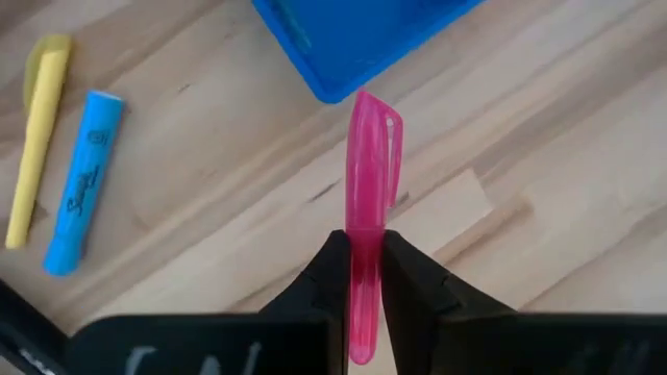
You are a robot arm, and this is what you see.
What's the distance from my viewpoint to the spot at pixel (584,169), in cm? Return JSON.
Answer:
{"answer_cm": 26.8}
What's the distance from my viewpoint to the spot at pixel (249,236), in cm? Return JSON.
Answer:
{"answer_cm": 24.0}
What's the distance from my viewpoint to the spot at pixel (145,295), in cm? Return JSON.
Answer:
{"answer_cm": 23.8}
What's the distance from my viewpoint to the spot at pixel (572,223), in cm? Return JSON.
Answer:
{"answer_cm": 27.8}
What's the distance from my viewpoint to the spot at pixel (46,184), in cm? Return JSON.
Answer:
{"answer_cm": 21.3}
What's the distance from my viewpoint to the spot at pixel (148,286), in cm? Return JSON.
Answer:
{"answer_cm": 23.7}
